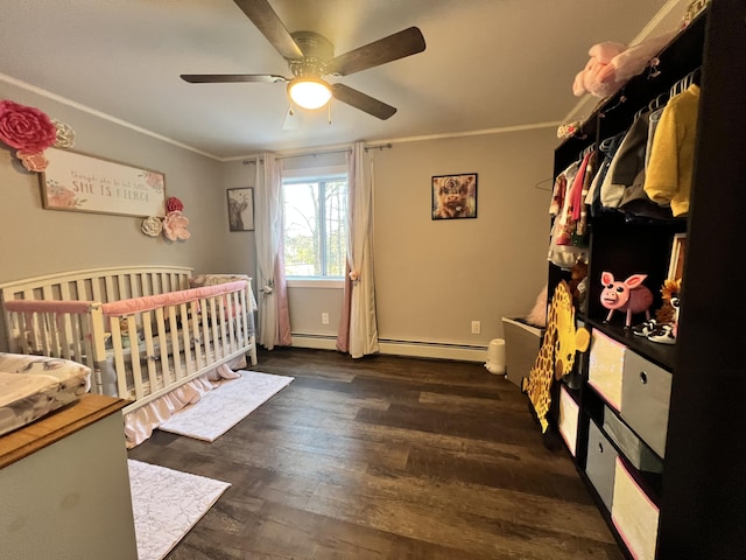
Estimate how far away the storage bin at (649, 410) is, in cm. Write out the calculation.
Endpoints: (626, 350), (663, 457)
Real size ≈ 36.7 cm
Size in pixels = √((663 − 626)² + (457 − 350)²) = 113 px
Focal length ≈ 310 px
Distance from the camera = focal length × real size ÷ size in pixels = 310 × 36.7 ÷ 113 = 100.7 cm
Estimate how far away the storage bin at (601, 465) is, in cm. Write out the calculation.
Endpoints: (590, 419), (610, 511)
Real size ≈ 39.7 cm
Size in pixels = √((610 − 590)² + (511 − 419)²) = 94 px
Distance from the camera = focal length × real size ÷ size in pixels = 310 × 39.7 ÷ 94 = 130.9 cm
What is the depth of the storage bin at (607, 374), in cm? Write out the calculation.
Endpoints: (593, 327), (620, 411)
Real size ≈ 36.0 cm
Size in pixels = √((620 − 593)² + (411 − 327)²) = 88 px
Distance from the camera = focal length × real size ÷ size in pixels = 310 × 36.0 ÷ 88 = 126.8 cm
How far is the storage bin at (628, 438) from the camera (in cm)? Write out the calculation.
Endpoints: (603, 413), (661, 472)
Real size ≈ 29.8 cm
Size in pixels = √((661 − 603)² + (472 − 413)²) = 83 px
Distance from the camera = focal length × real size ÷ size in pixels = 310 × 29.8 ÷ 83 = 111.3 cm
